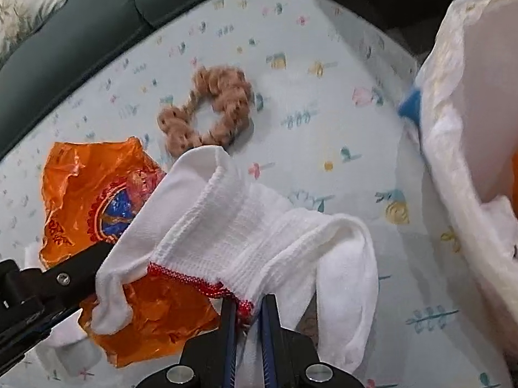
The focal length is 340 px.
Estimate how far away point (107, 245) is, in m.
0.140
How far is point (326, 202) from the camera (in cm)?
17.5
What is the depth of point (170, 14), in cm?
59.7
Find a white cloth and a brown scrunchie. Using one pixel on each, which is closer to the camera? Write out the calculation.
White cloth: pixel (212, 229), depth ≈ 12.6 cm
Brown scrunchie: pixel (225, 85), depth ≈ 21.8 cm
Compare the depths: 12.6 < 21.8
Answer: white cloth
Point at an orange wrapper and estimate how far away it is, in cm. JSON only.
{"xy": [94, 186], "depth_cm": 16.7}
